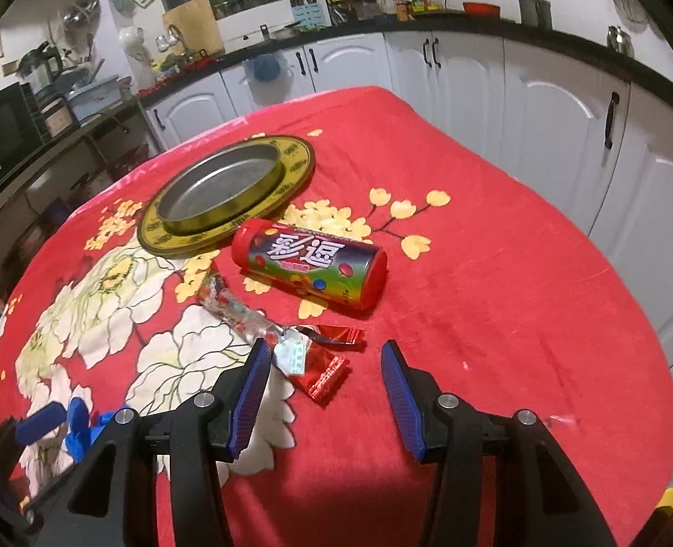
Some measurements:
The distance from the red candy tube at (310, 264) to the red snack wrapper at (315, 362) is 4.9 centimetres.
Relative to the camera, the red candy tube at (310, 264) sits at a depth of 14.0 centimetres.
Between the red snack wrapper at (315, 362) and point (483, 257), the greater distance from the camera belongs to point (483, 257).
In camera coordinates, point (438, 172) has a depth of 20.2 centimetres.
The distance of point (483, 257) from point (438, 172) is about 9.2 centimetres.
